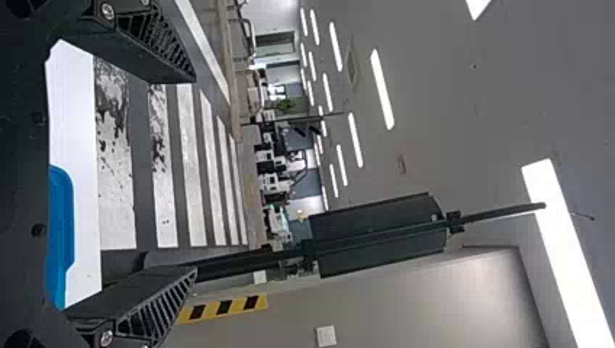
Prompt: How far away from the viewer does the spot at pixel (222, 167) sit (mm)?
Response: 5235 millimeters or so.

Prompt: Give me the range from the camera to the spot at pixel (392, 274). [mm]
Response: Roughly 2280 millimeters from the viewpoint.

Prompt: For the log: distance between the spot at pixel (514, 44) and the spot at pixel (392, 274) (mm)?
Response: It comes to 1776 millimeters.

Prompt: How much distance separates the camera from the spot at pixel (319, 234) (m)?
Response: 1.656 meters, roughly.

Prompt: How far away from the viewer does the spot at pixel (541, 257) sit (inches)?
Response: Its depth is about 83.5 inches.

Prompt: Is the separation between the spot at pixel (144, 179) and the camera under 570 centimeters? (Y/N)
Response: Y

